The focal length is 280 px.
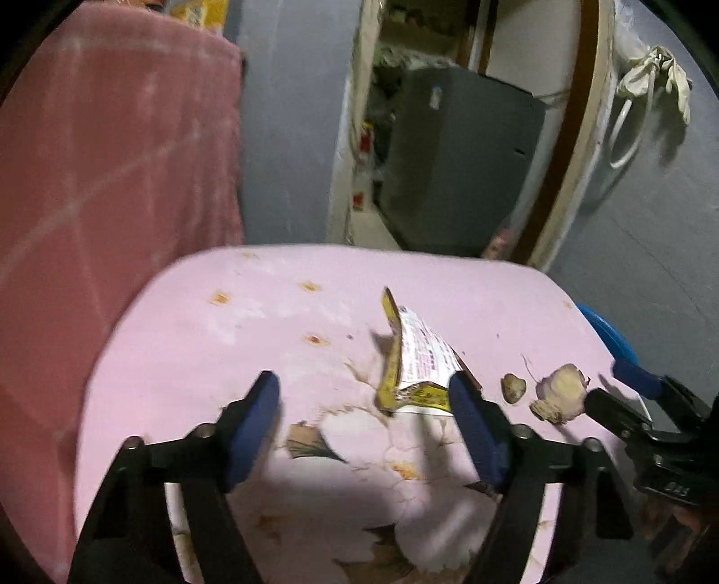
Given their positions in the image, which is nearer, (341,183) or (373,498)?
(373,498)

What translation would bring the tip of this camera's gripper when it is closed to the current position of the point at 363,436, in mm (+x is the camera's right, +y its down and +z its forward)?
(2, 34, 0)

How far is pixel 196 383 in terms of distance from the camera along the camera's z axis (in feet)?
0.426

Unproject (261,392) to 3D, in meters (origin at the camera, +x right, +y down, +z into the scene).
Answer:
(-0.037, 0.034, 0.095)

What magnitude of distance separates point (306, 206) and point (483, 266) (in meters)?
0.446

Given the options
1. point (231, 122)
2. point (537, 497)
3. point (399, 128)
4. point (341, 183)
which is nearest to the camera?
point (537, 497)

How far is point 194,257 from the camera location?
216 millimetres

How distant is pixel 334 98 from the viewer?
1.436 feet

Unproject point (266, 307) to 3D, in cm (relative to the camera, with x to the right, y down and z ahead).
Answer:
(-6.4, 0.4, 18.1)

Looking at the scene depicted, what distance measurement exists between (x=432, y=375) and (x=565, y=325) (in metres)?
0.187

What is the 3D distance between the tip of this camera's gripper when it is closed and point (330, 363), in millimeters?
37

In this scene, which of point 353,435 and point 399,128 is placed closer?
point 353,435

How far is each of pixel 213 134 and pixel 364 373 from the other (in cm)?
36.6

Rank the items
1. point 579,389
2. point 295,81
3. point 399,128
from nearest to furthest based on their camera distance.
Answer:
point 579,389
point 295,81
point 399,128

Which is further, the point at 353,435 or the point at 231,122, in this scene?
the point at 231,122

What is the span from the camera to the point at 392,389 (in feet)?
0.439

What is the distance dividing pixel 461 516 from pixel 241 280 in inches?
8.11

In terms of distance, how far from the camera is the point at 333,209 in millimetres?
619

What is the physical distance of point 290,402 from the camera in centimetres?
13.8

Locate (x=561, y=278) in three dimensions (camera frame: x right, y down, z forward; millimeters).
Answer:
(751, -89, 827)

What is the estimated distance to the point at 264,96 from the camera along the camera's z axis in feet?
1.323

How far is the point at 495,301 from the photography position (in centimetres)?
23.4

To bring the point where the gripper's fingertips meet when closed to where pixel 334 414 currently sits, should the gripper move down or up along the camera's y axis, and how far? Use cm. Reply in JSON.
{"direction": "down", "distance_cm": 2.5}

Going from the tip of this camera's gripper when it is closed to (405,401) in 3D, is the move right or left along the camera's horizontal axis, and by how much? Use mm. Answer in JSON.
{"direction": "right", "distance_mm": 24}

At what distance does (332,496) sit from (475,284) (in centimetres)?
22.1

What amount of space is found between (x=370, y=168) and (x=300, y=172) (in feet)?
3.262

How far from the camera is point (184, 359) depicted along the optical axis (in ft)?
0.457
